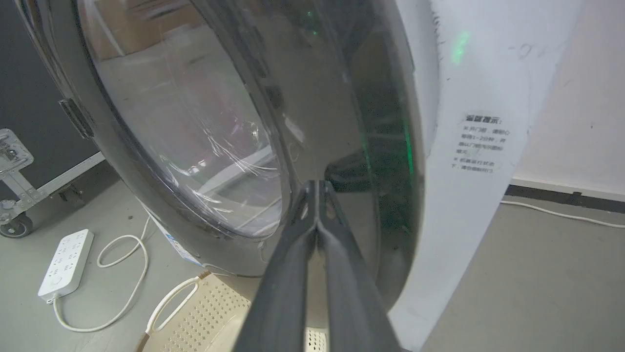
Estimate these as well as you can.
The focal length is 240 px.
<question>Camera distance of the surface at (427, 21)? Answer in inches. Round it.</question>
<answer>6in</answer>
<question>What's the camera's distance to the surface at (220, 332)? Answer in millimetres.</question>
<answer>521mm</answer>
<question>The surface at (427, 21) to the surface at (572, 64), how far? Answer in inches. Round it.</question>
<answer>25in</answer>
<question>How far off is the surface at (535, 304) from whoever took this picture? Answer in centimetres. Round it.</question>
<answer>49cm</answer>
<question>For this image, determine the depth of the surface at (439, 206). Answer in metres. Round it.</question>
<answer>0.22m</answer>
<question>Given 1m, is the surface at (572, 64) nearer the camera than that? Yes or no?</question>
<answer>yes</answer>
